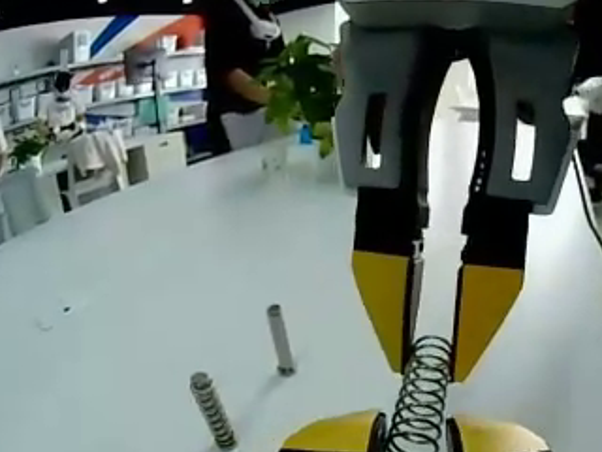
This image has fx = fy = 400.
### Which is closer to where the photo was taken from, the bare pin located at 279,338 or the spring located at 422,388?
the spring

### What is the true 3D distance from the surface at 332,443 to the spring located at 422,388 in cm?
roughly 4.9 centimetres

### Give me the difference in range between the surface at 96,407 and the surface at 538,390, the first being farther. [cm]
roughly 4.7 centimetres

### Which is nearer to us in this shot, the surface at 64,161 or the surface at 332,443?
the surface at 332,443

### From this vantage point, how far off is the surface at 294,243 in cm?
roughly 54.7 centimetres

### Please report the distance between the lens and the surface at 350,437. [cm]
roughly 9.0 centimetres

### Find the depth of the surface at 469,447. [cm]
roughly 7.9 centimetres

